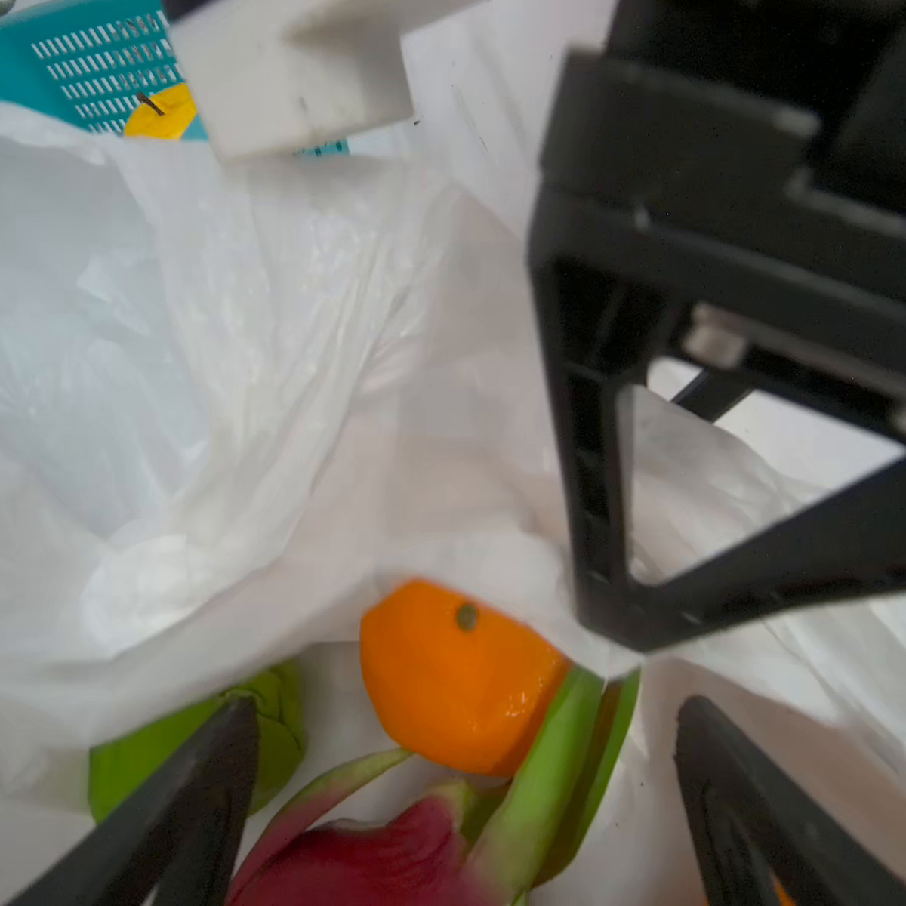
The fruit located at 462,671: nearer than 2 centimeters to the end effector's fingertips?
No.
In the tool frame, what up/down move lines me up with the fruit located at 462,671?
Down by 3.2 centimeters.
